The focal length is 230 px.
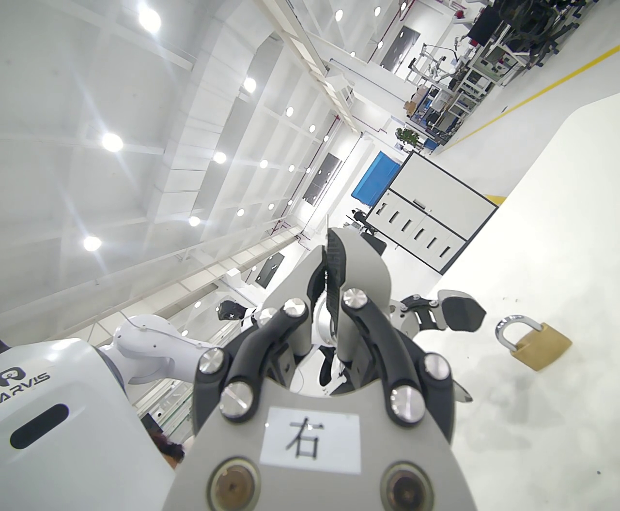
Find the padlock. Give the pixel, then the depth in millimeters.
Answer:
(539,344), 211 millimeters

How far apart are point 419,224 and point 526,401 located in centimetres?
201.0

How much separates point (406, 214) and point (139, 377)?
2069 mm

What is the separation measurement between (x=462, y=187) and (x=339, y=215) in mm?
5305

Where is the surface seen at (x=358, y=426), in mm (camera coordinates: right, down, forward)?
(14, 53, 63)

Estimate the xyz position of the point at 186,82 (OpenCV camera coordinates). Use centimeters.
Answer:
(-176.7, -228.4, 318.2)

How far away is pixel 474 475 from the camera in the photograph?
0.211 metres

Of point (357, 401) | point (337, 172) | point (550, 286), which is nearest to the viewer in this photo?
point (357, 401)

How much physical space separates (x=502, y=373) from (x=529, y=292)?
0.372ft

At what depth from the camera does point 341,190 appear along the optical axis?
7.006 meters

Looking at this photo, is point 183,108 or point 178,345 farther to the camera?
point 183,108

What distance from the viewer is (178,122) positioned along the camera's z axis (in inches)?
130.46

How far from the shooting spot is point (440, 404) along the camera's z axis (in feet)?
0.233

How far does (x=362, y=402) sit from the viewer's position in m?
0.069

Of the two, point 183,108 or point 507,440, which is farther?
point 183,108

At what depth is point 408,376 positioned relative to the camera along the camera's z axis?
0.074 m

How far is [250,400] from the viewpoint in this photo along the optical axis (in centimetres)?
6.8

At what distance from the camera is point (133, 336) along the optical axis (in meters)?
0.489
